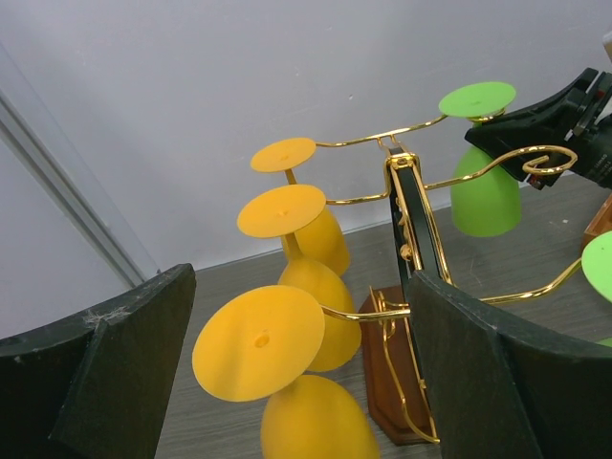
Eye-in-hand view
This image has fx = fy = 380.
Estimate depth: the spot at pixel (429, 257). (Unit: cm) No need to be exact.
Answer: It's roughly 23 cm from the lens.
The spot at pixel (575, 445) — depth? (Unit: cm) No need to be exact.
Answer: Estimated at 6 cm.
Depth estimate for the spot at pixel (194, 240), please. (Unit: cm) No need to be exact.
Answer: 71 cm or so.
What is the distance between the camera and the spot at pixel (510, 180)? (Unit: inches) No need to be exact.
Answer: Somewhere near 16 in.
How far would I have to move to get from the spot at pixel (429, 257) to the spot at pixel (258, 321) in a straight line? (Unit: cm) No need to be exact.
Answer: approx 11 cm
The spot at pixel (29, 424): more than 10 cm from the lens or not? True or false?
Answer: False.
